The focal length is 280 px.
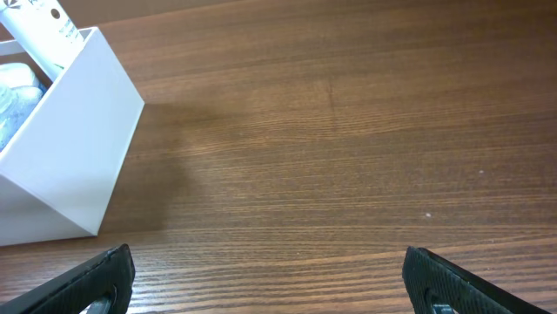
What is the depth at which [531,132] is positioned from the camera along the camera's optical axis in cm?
26.3

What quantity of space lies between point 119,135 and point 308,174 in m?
0.207

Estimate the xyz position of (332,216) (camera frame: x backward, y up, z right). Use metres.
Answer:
(-0.234, -0.050, 0.047)

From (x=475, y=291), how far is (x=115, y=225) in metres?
0.272

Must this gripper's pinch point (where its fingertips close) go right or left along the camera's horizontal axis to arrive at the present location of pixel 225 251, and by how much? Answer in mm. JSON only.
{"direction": "left", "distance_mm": 40}

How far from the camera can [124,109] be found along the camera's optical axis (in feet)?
1.051

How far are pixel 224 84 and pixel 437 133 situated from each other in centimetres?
25.6

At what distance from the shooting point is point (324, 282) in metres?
0.203

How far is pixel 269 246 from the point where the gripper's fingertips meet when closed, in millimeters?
135

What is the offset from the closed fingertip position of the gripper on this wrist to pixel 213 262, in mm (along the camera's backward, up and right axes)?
(-127, -49, -49)

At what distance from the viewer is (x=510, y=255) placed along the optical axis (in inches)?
7.81

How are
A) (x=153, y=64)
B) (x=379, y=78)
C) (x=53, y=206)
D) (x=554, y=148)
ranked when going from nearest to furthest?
1. (x=53, y=206)
2. (x=554, y=148)
3. (x=379, y=78)
4. (x=153, y=64)

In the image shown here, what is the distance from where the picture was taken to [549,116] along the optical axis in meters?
0.272

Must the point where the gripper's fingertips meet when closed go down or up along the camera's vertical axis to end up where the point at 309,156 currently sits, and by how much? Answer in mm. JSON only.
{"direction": "up", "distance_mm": 34}

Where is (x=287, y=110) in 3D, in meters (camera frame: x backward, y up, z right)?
(-0.323, 0.052, 0.013)

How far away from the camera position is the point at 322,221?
0.762 feet

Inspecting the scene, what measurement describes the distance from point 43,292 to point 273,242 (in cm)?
17.7

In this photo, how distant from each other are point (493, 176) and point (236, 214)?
0.222m

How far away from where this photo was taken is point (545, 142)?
25.4 centimetres

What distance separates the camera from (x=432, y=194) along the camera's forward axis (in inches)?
9.27

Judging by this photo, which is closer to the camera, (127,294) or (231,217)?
(127,294)

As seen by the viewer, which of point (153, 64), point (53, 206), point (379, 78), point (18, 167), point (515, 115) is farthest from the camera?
point (153, 64)

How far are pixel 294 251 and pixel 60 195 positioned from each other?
188mm

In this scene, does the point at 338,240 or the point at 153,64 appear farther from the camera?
the point at 153,64

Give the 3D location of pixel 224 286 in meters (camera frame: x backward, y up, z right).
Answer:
(-0.209, -0.097, -0.039)

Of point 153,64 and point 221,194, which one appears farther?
point 153,64

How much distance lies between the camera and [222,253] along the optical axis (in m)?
0.226
